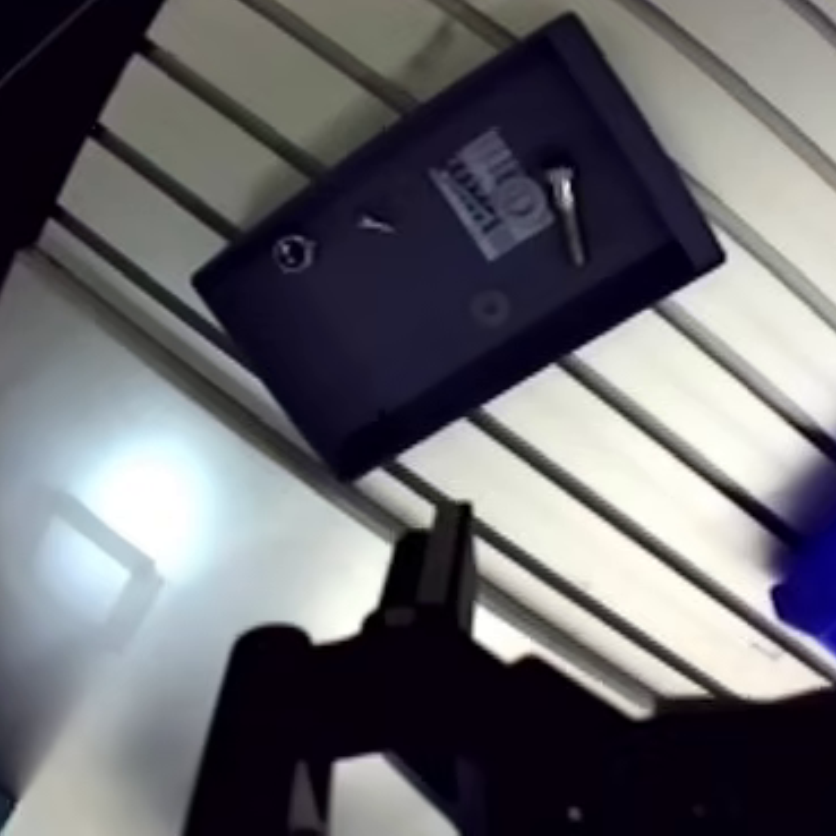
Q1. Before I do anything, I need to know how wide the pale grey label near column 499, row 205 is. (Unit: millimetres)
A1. 37 mm

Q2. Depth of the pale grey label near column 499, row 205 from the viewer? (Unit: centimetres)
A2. 38.0 cm

